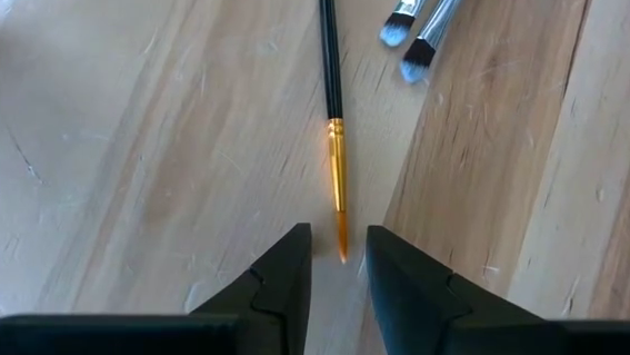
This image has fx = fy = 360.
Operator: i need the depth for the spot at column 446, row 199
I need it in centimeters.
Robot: 10.8
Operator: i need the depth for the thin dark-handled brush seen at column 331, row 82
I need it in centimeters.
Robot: 10.6
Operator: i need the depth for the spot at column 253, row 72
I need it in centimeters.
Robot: 10.7
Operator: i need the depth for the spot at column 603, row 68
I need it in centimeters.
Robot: 11.7
